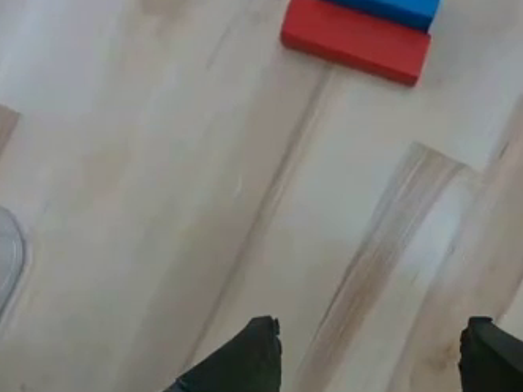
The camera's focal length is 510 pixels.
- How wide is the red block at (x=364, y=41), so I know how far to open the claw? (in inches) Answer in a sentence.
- The real width of the red block at (x=364, y=41) is roughly 1.0 in.
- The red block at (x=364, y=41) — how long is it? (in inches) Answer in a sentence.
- From one end to the other, the red block at (x=364, y=41) is roughly 2.9 in.
